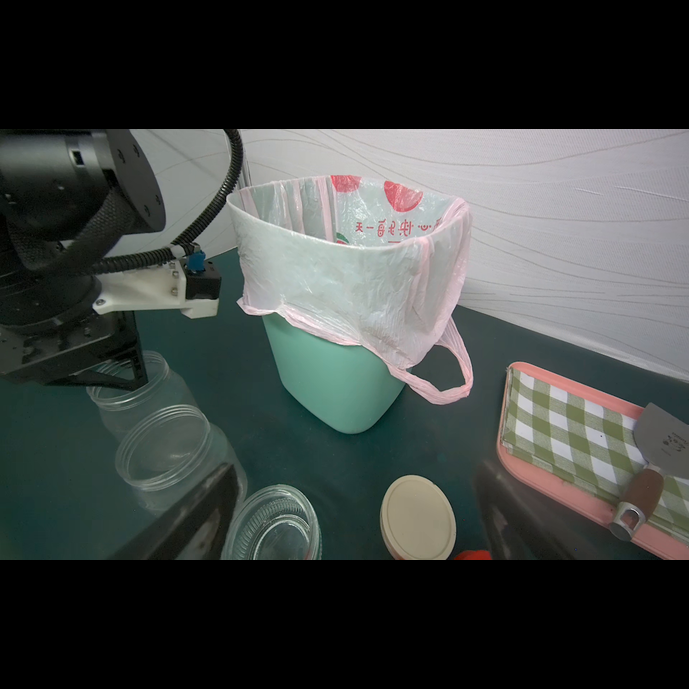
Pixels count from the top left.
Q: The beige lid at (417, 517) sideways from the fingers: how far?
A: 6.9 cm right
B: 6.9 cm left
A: A: 6.9 cm right
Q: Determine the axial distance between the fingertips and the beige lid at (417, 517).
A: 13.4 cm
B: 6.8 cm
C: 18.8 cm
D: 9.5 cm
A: D: 9.5 cm
